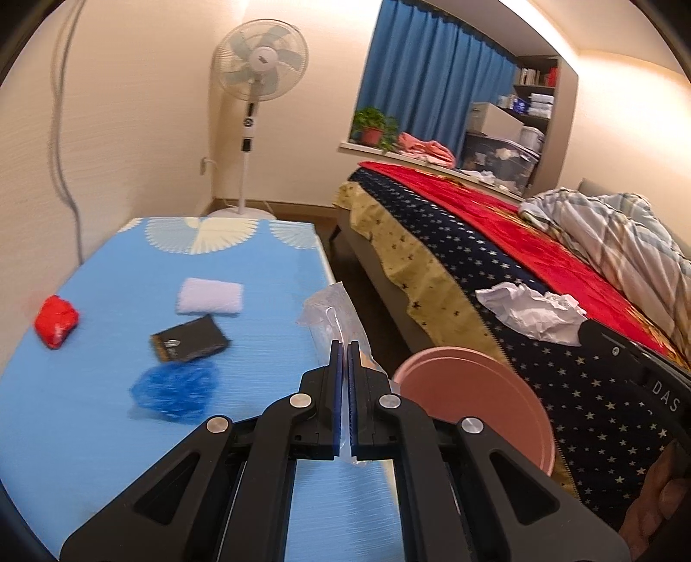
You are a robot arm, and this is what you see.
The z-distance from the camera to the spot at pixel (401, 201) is 70.4 centimetres.
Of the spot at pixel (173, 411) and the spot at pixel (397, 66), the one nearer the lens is the spot at pixel (173, 411).
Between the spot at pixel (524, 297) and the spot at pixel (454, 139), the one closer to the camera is the spot at pixel (524, 297).
